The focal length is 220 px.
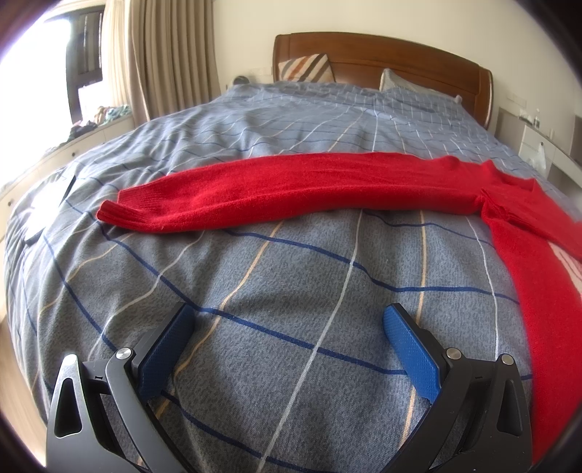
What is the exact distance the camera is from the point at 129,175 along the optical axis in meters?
0.221

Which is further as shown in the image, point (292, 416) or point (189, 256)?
point (189, 256)

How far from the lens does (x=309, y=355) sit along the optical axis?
77 mm

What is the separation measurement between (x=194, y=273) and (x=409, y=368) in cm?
11.2

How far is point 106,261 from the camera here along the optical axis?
0.346 ft

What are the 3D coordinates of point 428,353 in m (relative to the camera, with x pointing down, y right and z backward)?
(0.040, 0.049, -0.060)

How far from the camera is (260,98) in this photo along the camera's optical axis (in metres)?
0.826

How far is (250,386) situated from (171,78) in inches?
84.34

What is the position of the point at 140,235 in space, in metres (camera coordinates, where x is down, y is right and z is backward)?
(-0.004, -0.104, -0.132)

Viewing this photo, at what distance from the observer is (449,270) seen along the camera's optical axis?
0.104 meters

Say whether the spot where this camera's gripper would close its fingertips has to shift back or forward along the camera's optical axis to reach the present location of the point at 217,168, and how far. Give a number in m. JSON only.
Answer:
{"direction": "forward", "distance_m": 0.061}

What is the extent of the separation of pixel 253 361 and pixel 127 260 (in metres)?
0.097

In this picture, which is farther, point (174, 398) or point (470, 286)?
point (470, 286)

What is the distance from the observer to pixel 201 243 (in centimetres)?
13.1

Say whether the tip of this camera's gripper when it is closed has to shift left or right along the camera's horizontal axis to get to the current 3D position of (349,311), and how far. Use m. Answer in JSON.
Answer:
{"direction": "right", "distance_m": 0.027}

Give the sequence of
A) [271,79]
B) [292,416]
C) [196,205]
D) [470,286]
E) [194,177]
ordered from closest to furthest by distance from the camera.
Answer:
[292,416] → [470,286] → [196,205] → [194,177] → [271,79]

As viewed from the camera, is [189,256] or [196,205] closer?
[189,256]

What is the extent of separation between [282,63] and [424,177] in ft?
5.807

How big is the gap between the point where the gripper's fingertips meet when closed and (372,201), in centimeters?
8.6

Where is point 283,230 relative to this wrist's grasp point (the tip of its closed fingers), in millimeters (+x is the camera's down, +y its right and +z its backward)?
(-41, -3, -3)

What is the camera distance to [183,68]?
1.392m

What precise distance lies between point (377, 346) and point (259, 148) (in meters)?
0.243

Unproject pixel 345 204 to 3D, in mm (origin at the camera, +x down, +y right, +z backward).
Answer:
(-25, 38, -146)

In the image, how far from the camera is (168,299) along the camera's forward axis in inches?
3.77

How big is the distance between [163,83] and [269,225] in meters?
1.996

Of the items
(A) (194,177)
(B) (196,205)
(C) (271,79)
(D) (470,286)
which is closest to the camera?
(D) (470,286)

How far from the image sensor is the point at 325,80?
1.353 m
